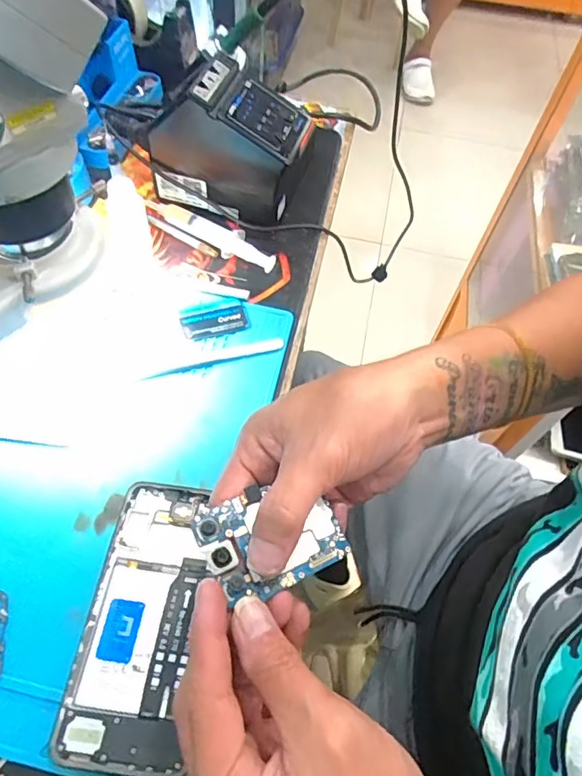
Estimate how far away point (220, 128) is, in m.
0.435
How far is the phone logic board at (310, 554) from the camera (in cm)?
24.7
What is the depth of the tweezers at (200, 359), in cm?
42.1
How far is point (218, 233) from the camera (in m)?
0.477
